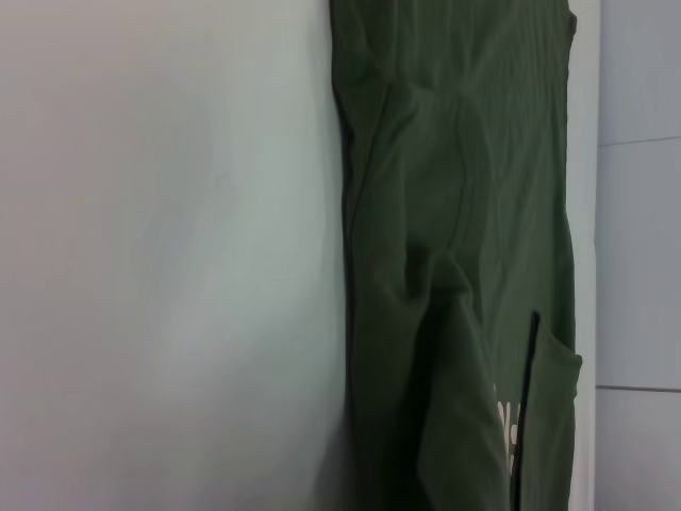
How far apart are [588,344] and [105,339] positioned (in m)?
0.79

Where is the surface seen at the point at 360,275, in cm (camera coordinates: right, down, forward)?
(0.9, 0.5, 21.8)

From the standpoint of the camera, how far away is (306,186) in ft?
0.66

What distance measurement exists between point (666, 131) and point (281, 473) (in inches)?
38.32

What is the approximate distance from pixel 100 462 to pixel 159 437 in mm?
16

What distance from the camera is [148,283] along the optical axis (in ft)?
0.45

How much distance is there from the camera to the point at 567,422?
518mm

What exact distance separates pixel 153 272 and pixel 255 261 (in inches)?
1.53

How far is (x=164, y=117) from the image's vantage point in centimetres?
14.3

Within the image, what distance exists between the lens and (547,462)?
0.48 meters

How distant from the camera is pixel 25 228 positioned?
0.364 ft

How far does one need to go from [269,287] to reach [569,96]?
65.3cm

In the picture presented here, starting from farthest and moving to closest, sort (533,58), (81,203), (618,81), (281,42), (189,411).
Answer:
(618,81), (533,58), (281,42), (189,411), (81,203)

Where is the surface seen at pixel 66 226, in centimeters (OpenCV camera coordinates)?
(-4.8, -0.6, 11.9)

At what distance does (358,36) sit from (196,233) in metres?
0.10

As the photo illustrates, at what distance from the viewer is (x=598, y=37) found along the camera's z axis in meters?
1.04

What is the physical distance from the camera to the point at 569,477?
0.50 m

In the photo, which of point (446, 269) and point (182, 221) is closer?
point (182, 221)

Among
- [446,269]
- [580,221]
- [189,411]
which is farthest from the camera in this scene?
[580,221]

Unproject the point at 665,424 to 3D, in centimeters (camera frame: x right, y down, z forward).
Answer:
(42.8, 21.2, 84.3)

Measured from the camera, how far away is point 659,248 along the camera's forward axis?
0.92m

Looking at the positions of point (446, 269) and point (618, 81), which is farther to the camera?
point (618, 81)

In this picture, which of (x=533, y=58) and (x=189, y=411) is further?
(x=533, y=58)
